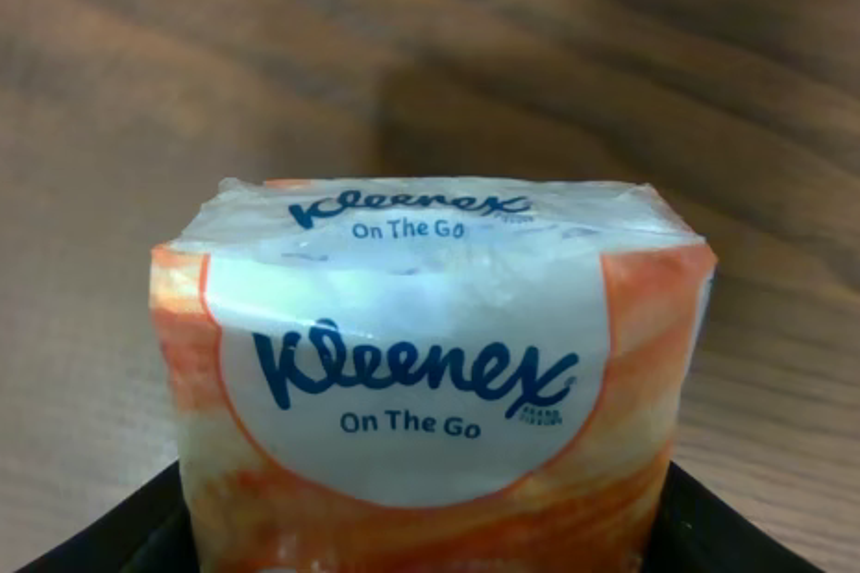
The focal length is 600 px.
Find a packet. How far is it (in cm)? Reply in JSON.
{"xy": [428, 329], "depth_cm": 5.7}
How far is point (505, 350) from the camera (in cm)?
5.7
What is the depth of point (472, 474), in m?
0.06
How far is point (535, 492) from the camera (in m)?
0.06
